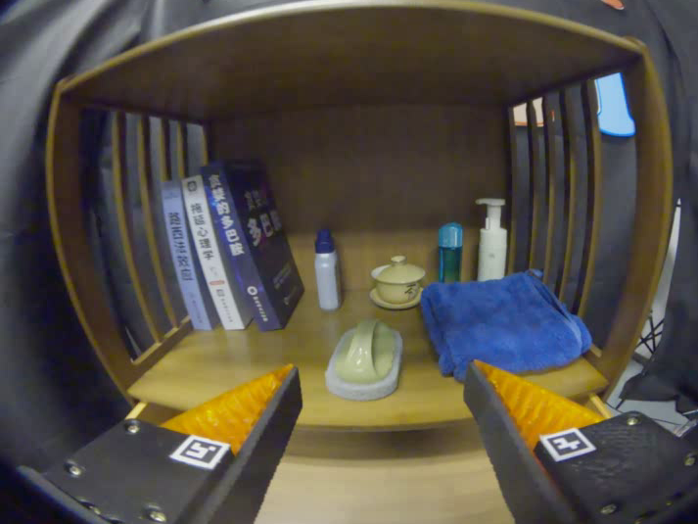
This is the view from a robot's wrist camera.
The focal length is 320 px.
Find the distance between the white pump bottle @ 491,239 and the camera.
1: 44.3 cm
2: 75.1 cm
1
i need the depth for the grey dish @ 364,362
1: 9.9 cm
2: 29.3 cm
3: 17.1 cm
2
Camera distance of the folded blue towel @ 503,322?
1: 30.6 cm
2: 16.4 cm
1
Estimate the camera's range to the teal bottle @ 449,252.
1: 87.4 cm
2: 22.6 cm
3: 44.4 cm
3
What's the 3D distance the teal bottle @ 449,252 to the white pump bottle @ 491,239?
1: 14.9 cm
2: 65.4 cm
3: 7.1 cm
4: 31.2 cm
3
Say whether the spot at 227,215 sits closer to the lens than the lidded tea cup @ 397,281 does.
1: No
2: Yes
2
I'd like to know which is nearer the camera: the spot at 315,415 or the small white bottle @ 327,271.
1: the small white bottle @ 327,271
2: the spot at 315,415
2
